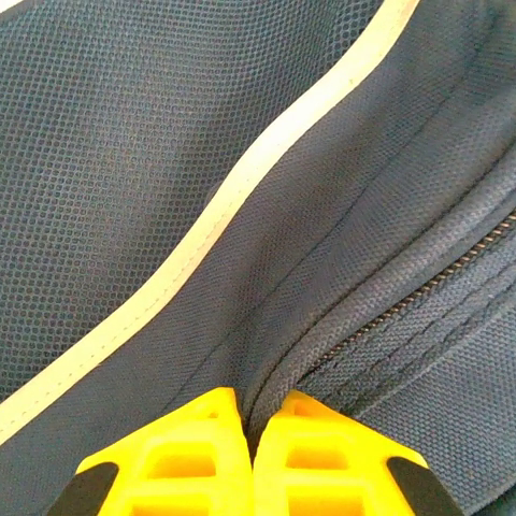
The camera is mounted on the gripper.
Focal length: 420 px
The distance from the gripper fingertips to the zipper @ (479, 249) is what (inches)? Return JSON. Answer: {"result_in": 2}
